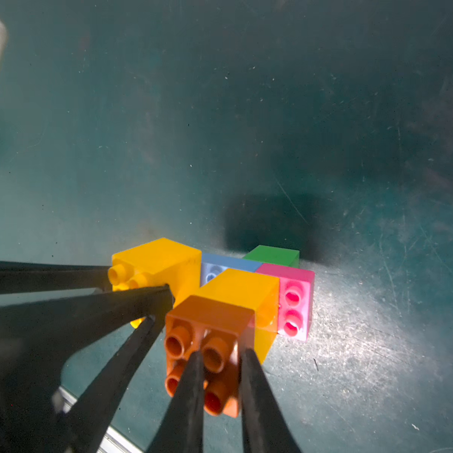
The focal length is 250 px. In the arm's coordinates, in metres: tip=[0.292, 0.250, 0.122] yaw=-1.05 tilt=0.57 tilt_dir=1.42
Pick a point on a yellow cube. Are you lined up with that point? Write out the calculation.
Yellow cube: at (159, 263)
Going straight down, the gripper lands at: (216, 368)
Gap right in the image: about -0.048 m
Gap up in the image: about 0.025 m
Image right, in the arm's axes = (cos(yaw), sin(yaw)) = (cos(-1.05), sin(-1.05)) = (0.498, -0.867)
Image up, in the arm's axes = (-sin(yaw), cos(yaw)) = (0.867, 0.498)
Move = gap right * image right + gap up * image up = -0.048 * (0.498, -0.867) + 0.025 * (0.867, 0.498) = (-0.002, 0.054) m
Goal = tip + move = (0.292, 0.250) + (-0.002, 0.054) = (0.290, 0.304) m
Distance to move = sqrt((-0.002)^2 + 0.054^2) = 0.054 m
Lined up (within 0.02 m)? 0.054 >= 0.02, so no
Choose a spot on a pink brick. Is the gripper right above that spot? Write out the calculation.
Pink brick: at (295, 279)
Going straight down, the gripper lands at: (216, 368)
Gap right in the image: about 0.019 m
Gap up in the image: about 0.020 m
Image right, in the arm's axes = (cos(yaw), sin(yaw)) = (cos(-1.05), sin(-1.05)) = (0.498, -0.867)
Image up, in the arm's axes = (-sin(yaw), cos(yaw)) = (0.867, 0.498)
Move = gap right * image right + gap up * image up = 0.019 * (0.498, -0.867) + 0.020 * (0.867, 0.498) = (0.027, -0.007) m
Goal = tip + move = (0.292, 0.250) + (0.027, -0.007) = (0.319, 0.243) m
Distance to move = sqrt(0.027^2 + (-0.007)^2) = 0.028 m
Lined up (within 0.02 m)? 0.028 >= 0.02, so no
